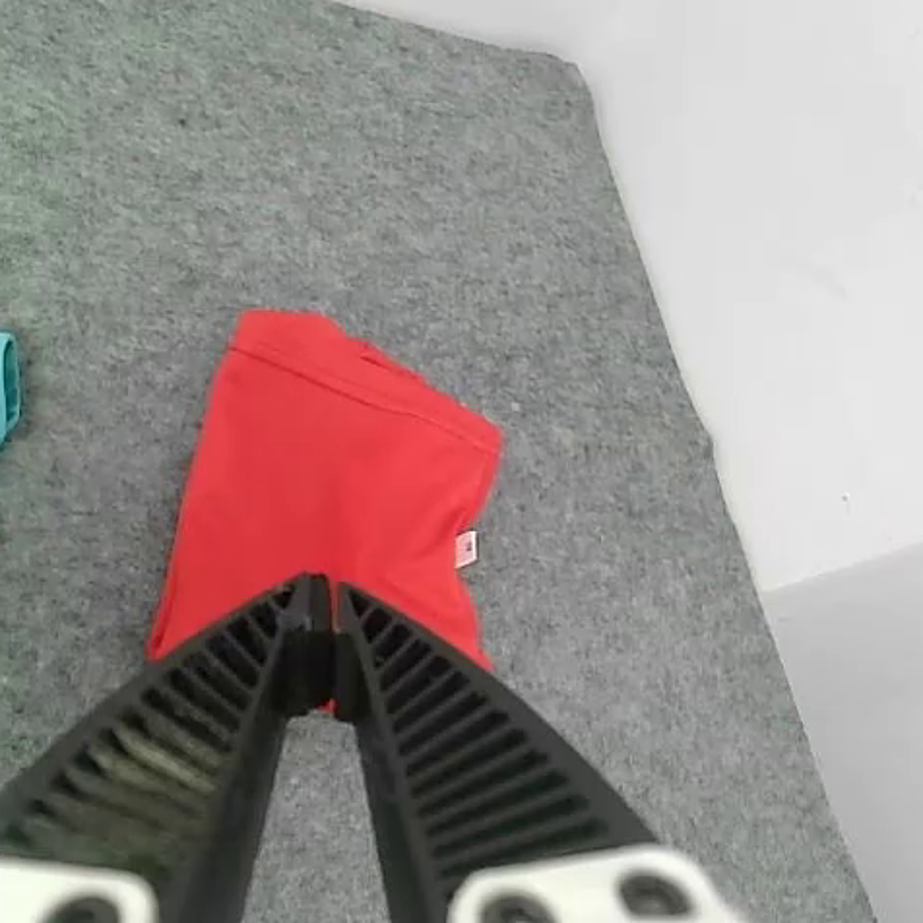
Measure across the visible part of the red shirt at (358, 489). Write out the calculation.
Physical span ≈ 13.2 cm
Edges: (186, 482), (489, 496)
Apparent span = √((489 - 186)² + (496 - 482)²) = 303 px
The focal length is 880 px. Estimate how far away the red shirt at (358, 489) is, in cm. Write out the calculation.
Distance = focal length · physical span / apparent span = 880 · 13.2 / 303 = 38.3 cm
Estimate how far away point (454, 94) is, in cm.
56.9
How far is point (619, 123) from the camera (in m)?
0.629
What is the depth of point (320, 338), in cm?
39.1
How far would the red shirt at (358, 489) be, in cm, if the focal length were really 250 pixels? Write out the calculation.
Distance = focal length · physical span / apparent span = 250 · 13.2 / 303 = 10.9 cm
